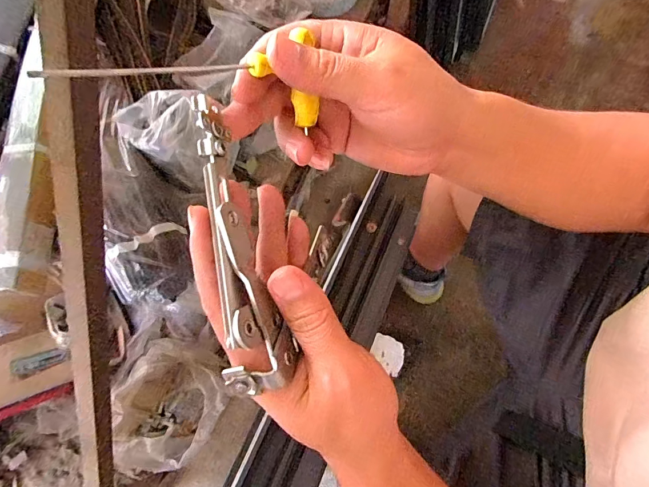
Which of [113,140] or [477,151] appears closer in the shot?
[477,151]

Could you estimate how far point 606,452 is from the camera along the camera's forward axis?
12.49 inches

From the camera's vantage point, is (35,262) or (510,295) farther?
(35,262)

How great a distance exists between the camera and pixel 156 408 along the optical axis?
76.1 cm

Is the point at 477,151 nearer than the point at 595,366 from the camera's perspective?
Yes

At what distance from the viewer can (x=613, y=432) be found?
0.317 m

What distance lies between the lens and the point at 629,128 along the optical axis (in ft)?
1.024

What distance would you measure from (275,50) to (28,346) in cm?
93.6

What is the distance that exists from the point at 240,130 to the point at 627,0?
1944 millimetres

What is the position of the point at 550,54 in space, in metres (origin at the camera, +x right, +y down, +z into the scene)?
(0.795, -0.665, 1.294)

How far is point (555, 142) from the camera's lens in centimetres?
28.2

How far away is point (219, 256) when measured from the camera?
188 millimetres

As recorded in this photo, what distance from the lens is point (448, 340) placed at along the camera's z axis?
2.853ft

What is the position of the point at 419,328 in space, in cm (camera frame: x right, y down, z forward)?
(22.5, 20.3, 87.6)

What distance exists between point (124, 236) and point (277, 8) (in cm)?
67.8

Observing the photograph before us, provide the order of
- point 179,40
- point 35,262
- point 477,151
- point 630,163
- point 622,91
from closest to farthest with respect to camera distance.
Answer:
1. point 477,151
2. point 630,163
3. point 35,262
4. point 179,40
5. point 622,91

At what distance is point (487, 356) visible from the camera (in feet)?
2.782

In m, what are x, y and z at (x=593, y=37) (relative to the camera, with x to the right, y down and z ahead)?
(0.982, -0.749, 1.338)

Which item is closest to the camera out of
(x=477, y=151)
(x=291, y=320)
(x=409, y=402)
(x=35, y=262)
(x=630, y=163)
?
(x=291, y=320)

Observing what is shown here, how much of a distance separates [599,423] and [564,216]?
19.4cm

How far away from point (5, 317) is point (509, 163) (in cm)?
101.8

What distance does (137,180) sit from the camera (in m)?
0.643

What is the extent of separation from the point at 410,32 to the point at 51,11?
1.180 m
